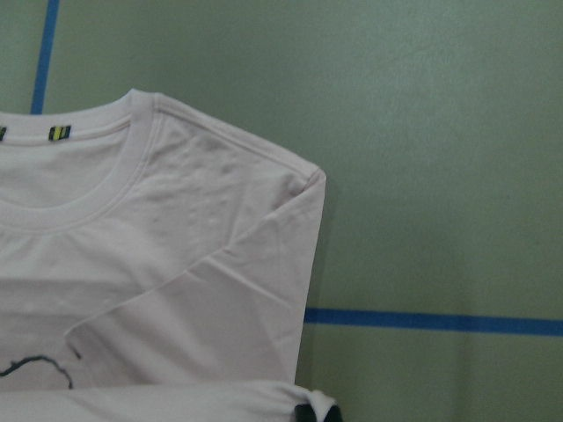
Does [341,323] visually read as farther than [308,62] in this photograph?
No

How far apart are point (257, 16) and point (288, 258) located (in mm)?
189

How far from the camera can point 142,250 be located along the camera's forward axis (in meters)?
0.288

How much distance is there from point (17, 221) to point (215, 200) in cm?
15.4

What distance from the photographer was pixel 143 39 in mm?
321

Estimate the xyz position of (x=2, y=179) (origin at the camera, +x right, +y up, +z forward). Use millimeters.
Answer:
(-216, 23, 312)

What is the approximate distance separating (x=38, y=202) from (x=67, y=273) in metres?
0.061

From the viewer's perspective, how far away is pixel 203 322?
0.273 m

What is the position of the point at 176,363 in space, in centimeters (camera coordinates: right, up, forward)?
(-7.1, -10.2, 27.0)

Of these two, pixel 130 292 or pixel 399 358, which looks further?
pixel 130 292

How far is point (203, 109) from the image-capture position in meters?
0.304

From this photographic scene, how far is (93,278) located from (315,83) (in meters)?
0.213

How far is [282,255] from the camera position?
0.897 feet

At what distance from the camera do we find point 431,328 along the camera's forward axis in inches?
10.26

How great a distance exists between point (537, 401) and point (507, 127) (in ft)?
0.577

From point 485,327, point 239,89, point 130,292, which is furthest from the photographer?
point 239,89

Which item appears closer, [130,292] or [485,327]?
[485,327]

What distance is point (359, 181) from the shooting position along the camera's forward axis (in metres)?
0.283

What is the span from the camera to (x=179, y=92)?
12.16 inches

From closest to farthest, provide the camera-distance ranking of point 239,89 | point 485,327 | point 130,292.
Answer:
point 485,327, point 130,292, point 239,89

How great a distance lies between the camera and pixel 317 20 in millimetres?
309

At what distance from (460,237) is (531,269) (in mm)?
47

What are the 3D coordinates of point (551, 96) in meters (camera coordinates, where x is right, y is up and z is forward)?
(0.185, 0.078, 0.279)
